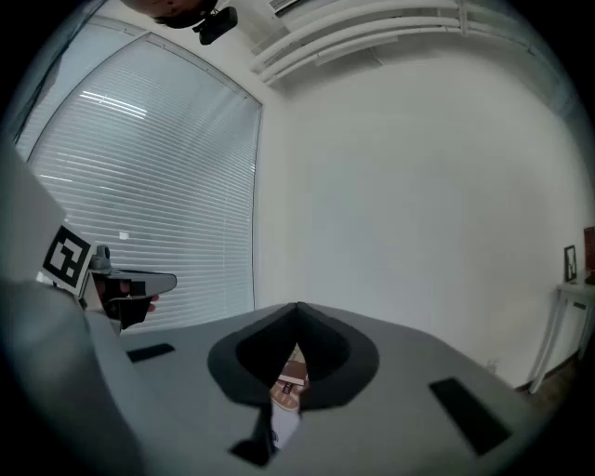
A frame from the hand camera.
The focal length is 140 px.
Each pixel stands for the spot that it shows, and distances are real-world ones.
Now find how far the point at x=188, y=299 is from the point at x=198, y=215. Round it. Use a full sentence. Answer: As the crow flies, the point at x=198, y=215 to the point at x=188, y=299 is 36 centimeters.
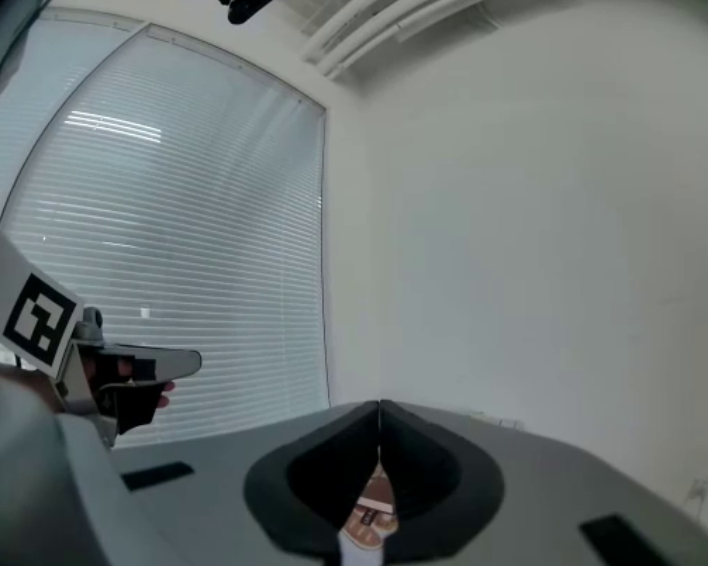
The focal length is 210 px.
Now find how far the point at x=255, y=386 is from the point at x=210, y=434. Round it. Use a full sentence. Answer: As the crow flies, the point at x=210, y=434 to the point at x=255, y=386 is 20 centimeters.
